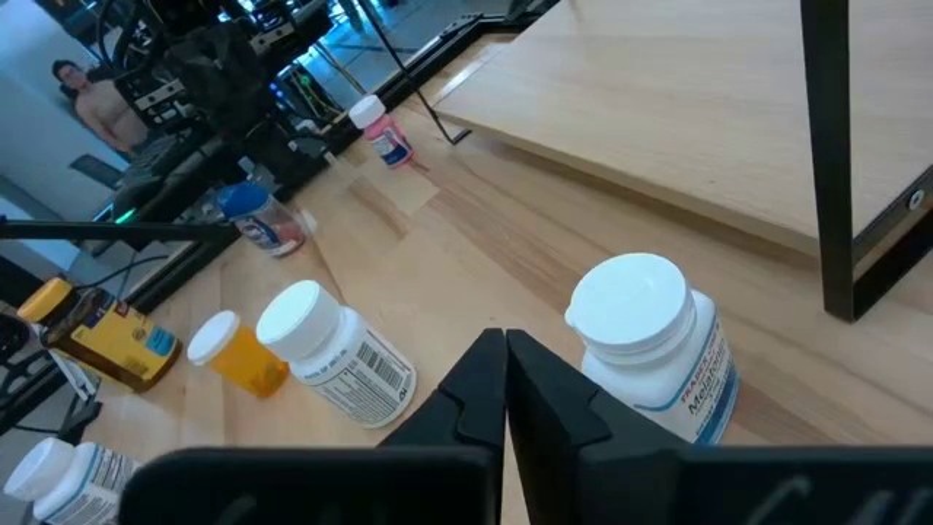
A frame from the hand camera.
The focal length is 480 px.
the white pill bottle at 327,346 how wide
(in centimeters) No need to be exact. roughly 5 cm
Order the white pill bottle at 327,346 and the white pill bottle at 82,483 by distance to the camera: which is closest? the white pill bottle at 327,346
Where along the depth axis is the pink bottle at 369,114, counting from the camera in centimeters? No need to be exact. roughly 52 cm
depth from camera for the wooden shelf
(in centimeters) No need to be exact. roughly 27 cm
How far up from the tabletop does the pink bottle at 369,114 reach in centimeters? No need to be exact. roughly 8 cm
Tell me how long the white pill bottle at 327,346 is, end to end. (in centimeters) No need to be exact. roughly 10 cm
